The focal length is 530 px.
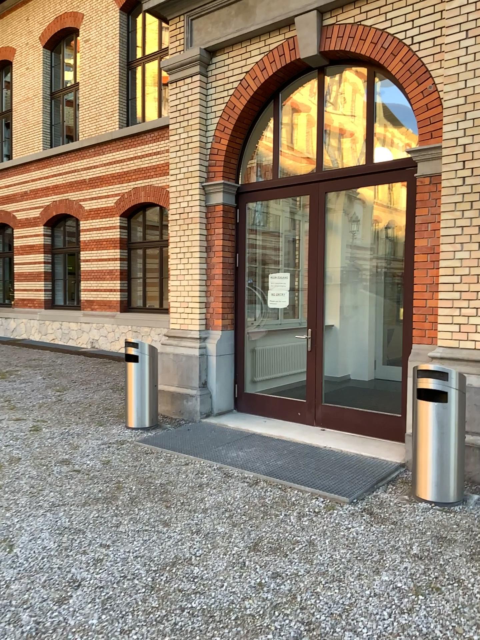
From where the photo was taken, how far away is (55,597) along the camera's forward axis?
2762 millimetres

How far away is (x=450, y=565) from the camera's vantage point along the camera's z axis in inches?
121

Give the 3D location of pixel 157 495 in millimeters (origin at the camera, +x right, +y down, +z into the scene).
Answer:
(-622, 1390, 4047)

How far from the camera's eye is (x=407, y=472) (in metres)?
4.42

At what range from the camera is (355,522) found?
361 cm

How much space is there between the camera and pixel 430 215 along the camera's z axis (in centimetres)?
481

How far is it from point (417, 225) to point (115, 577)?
3.82 m

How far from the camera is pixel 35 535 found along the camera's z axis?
11.2 ft

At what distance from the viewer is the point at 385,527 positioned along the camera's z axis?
3539mm

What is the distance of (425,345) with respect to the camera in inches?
190

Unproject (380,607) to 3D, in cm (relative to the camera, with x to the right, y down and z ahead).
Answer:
(72, 150, 269)

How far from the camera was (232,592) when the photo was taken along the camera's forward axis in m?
2.83

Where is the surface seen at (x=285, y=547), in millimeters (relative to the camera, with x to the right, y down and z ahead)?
(286, 1455, 3289)

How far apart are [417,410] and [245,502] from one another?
1.47 metres
